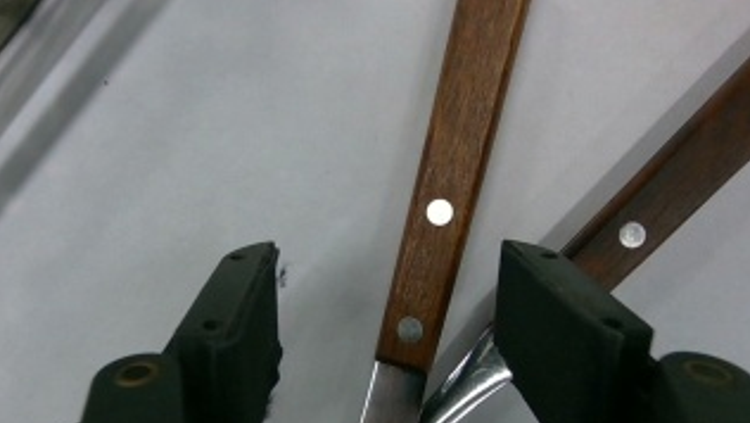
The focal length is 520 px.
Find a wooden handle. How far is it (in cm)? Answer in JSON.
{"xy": [426, 260], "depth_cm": 11.8}
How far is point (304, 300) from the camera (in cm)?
12.9
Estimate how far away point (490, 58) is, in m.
0.115
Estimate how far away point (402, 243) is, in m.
0.119
